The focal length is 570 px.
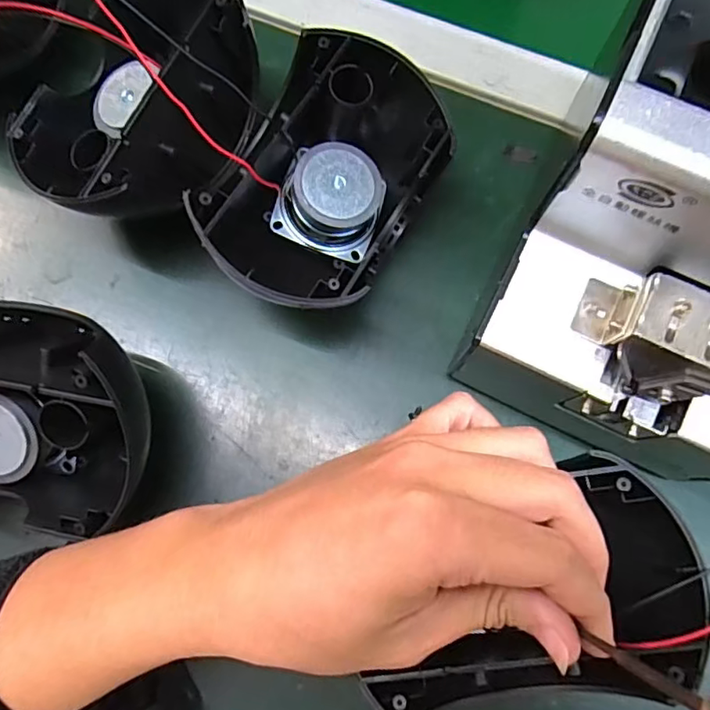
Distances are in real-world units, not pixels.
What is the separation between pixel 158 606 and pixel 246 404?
0.406ft

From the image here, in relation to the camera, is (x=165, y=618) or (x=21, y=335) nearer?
(x=165, y=618)

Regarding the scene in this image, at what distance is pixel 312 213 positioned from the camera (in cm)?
26.8

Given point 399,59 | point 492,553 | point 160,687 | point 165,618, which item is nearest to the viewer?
point 492,553

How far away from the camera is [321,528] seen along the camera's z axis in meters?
0.170

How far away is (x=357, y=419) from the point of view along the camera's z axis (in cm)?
29.4

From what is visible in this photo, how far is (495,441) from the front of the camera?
19.6cm

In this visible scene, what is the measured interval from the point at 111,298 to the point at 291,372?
0.107 meters

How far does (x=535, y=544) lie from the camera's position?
0.164 meters

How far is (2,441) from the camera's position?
0.249 m

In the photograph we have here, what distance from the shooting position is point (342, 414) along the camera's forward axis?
11.60 inches

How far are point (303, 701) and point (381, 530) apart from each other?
0.161 m

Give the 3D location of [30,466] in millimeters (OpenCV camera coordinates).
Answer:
(-143, 49, 250)

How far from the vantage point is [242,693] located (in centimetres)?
26.7

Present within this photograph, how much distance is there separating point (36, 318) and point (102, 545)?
12.1cm

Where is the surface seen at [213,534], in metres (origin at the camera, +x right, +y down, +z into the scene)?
(-0.049, 0.062, 0.195)

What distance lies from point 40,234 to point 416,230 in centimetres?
21.1

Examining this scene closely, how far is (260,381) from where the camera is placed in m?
0.299

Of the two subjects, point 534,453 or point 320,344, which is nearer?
point 534,453

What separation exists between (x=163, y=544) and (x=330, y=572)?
0.071 m

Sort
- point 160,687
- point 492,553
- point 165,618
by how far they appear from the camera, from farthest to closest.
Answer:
point 160,687, point 165,618, point 492,553

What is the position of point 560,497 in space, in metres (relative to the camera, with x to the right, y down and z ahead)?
(0.065, 0.045, 0.179)

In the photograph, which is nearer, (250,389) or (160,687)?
(160,687)
